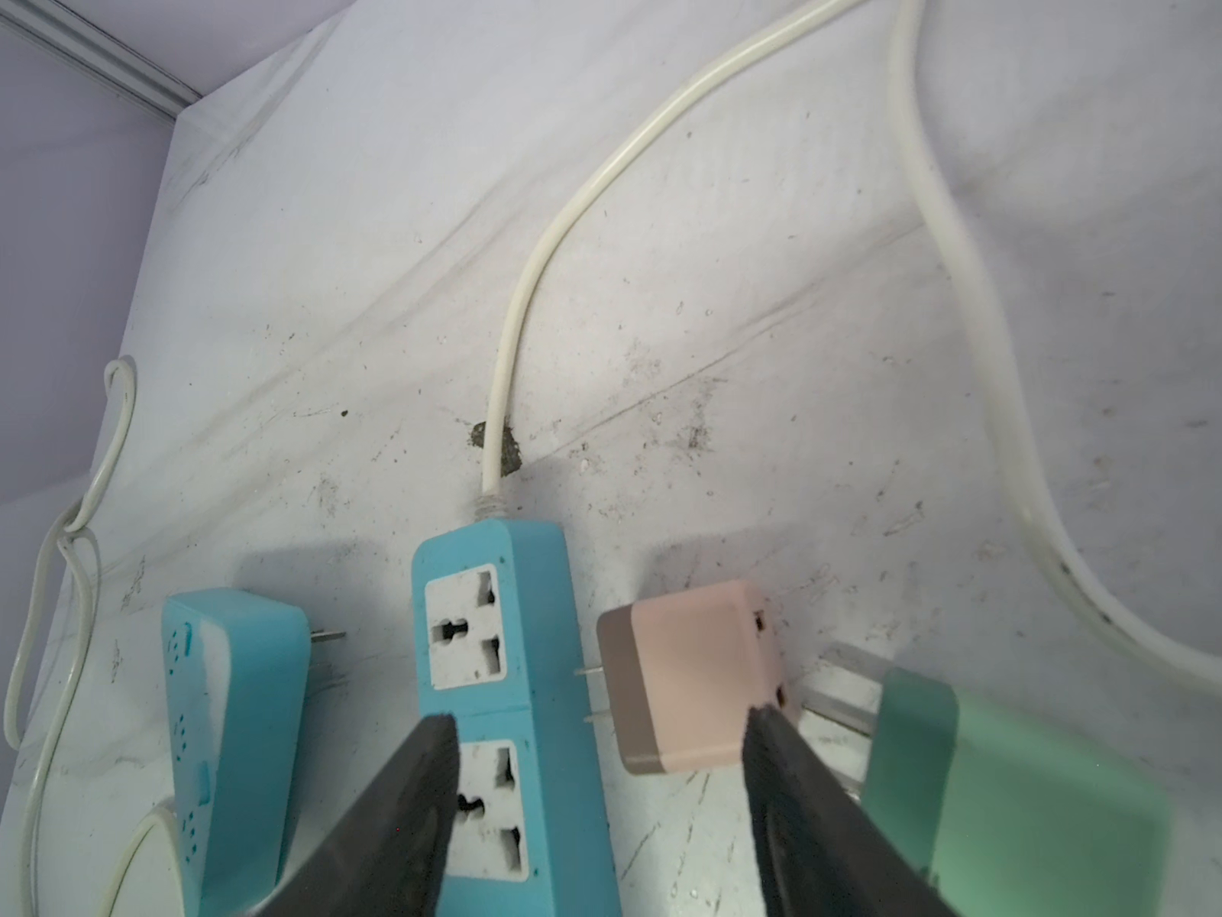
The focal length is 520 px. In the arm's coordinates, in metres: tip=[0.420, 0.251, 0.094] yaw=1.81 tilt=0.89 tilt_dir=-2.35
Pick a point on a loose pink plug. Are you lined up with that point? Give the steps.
Loose pink plug: pixel (696, 675)
Where the gripper would land if lowered straight down: (690, 694)
Gap right in the picture ≈ 0.002 m
Gap up in the picture ≈ 0.004 m
Picture right, in the arm's axes = (cos(yaw), sin(yaw)) = (cos(1.81), sin(1.81)) = (-0.237, 0.972)
Picture up, in the arm's axes = (-sin(yaw), cos(yaw)) = (-0.972, -0.237)
Move = gap right × picture right + gap up × picture up = 0.002 × (-0.237, 0.972) + 0.004 × (-0.972, -0.237) = (-0.004, 0.001) m
Target = tip + move = (0.420, 0.251) + (-0.004, 0.001) = (0.416, 0.252) m
Length of the move = √((-0.004)² + 0.001²) = 0.004 m
Lined up (within 0.02 m)? 0.004 < 0.02, so yes
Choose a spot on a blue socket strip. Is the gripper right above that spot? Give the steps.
Blue socket strip: pixel (541, 635)
Where the gripper would land if lowered straight down: (690, 694)
Gap right in the picture ≈ -0.052 m
Gap up in the picture ≈ 0.012 m
Picture right, in the arm's axes = (cos(yaw), sin(yaw)) = (cos(1.81), sin(1.81)) = (-0.237, 0.972)
Picture up, in the arm's axes = (-sin(yaw), cos(yaw)) = (-0.972, -0.237)
Move = gap right × picture right + gap up × picture up = -0.052 × (-0.237, 0.972) + 0.012 × (-0.972, -0.237) = (0.001, -0.053) m
Target = tip + move = (0.420, 0.251) + (0.001, -0.053) = (0.421, 0.198) m
Length of the move = √(0.001² + (-0.053)²) = 0.053 m
Lined up (within 0.02 m)? 0.053 ≥ 0.02, so no
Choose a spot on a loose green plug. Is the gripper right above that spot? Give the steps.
Loose green plug: pixel (1013, 793)
Where the gripper would land if lowered straight down: (690, 694)
Gap right in the picture ≈ 0.064 m
Gap up in the picture ≈ -0.012 m
Picture right, in the arm's axes = (cos(yaw), sin(yaw)) = (cos(1.81), sin(1.81)) = (-0.237, 0.972)
Picture up, in the arm's axes = (-sin(yaw), cos(yaw)) = (-0.972, -0.237)
Move = gap right × picture right + gap up × picture up = 0.064 × (-0.237, 0.972) + (-0.012) × (-0.972, -0.237) = (-0.004, 0.065) m
Target = tip + move = (0.420, 0.251) + (-0.004, 0.065) = (0.416, 0.316) m
Length of the move = √((-0.004)² + 0.065²) = 0.065 m
Lined up (within 0.02 m)? 0.065 ≥ 0.02, so no
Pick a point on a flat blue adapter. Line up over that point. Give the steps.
Flat blue adapter: pixel (228, 715)
Where the gripper would land if lowered straight down: (690, 694)
Gap right in the picture ≈ -0.190 m
Gap up in the picture ≈ -0.021 m
Picture right, in the arm's axes = (cos(yaw), sin(yaw)) = (cos(1.81), sin(1.81)) = (-0.237, 0.972)
Picture up, in the arm's axes = (-sin(yaw), cos(yaw)) = (-0.972, -0.237)
Move = gap right × picture right + gap up × picture up = -0.190 × (-0.237, 0.972) + (-0.021) × (-0.972, -0.237) = (0.065, -0.180) m
Target = tip + move = (0.420, 0.251) + (0.065, -0.180) = (0.485, 0.071) m
Length of the move = √(0.065² + (-0.180)²) = 0.191 m
Lined up to begin with (within 0.02 m)? 0.191 ≥ 0.02, so no
